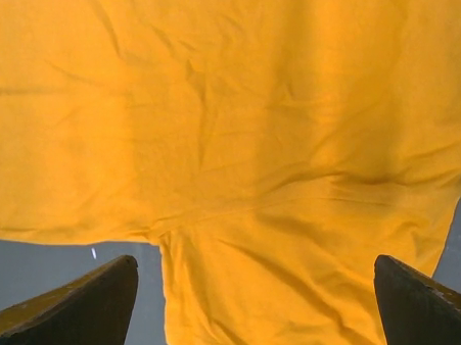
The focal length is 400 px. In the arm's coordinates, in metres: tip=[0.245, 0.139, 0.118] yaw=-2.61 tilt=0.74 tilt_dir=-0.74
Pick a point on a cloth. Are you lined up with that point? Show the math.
Cloth: pixel (266, 119)
Going straight down, the gripper lands at: (299, 215)
Error right in the image ≈ -0.022 m
Error up in the image ≈ 0.058 m
Image right, in the arm's axes = (cos(yaw), sin(yaw)) = (cos(-2.61), sin(-2.61)) = (-0.862, -0.507)
Image up, in the arm's axes = (-sin(yaw), cos(yaw)) = (0.507, -0.862)
Move = error right · image right + error up · image up = -0.022 · (-0.862, -0.507) + 0.058 · (0.507, -0.862) = (0.048, -0.039) m
Goal = tip + move = (0.245, 0.139) + (0.048, -0.039) = (0.293, 0.100) m
Distance to move = √(0.048² + (-0.039)²) = 0.062 m
Lined up (within 0.02 m)? 0.062 ≥ 0.02, so no
